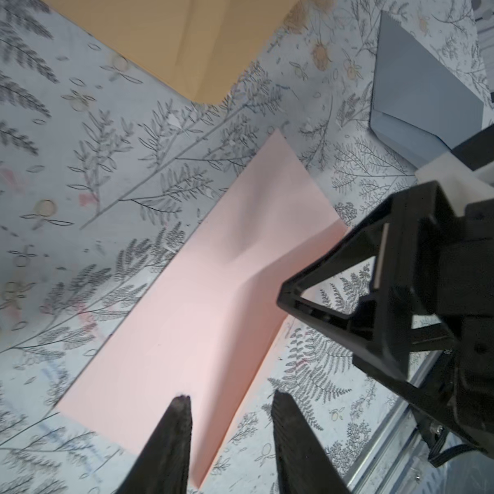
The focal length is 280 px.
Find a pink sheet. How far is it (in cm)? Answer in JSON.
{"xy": [191, 343], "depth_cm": 18.3}
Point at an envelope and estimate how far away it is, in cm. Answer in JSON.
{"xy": [427, 110], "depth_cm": 30.2}
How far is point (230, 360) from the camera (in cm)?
19.6
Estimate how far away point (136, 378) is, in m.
0.167
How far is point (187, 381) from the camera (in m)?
0.182
